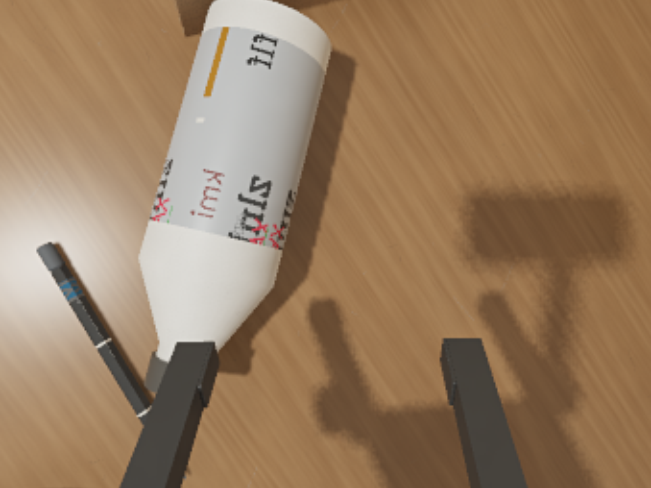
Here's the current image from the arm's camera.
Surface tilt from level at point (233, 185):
4°
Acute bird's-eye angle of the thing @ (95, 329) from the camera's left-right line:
59°
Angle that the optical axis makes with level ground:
80°
